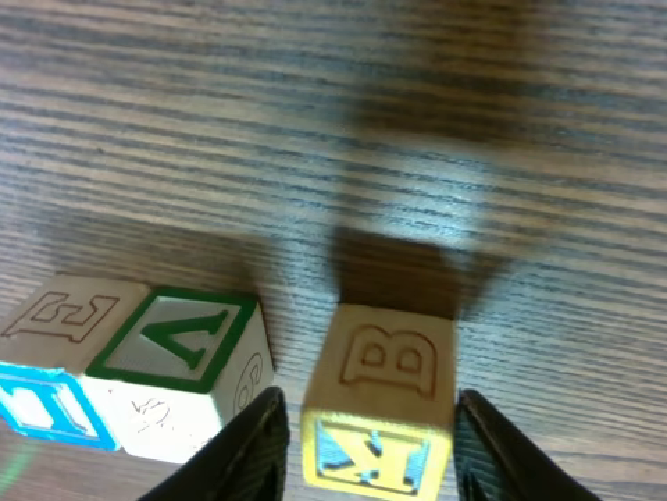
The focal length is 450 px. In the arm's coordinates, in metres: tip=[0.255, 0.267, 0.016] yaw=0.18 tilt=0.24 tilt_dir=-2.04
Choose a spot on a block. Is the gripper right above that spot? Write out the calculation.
Block: pixel (377, 409)
Going straight down, the gripper lands at: (367, 414)
Gap right in the picture ≈ 0.003 m
Gap up in the picture ≈ 0.011 m
Picture right, in the arm's axes = (cos(yaw), sin(yaw)) = (cos(0.18), sin(0.18)) = (0.984, 0.179)
Picture up, in the arm's axes = (-sin(yaw), cos(yaw)) = (-0.179, 0.984)
Move = gap right × picture right + gap up × picture up = 0.003 × (0.984, 0.179) + 0.011 × (-0.179, 0.984) = (0.001, 0.011) m
Target = tip + move = (0.255, 0.267) + (0.001, 0.011) = (0.256, 0.278) m
Distance to move = √(0.001² + 0.011²) = 0.011 m
Lined up (within 0.02 m)? 0.011 < 0.02, so yes
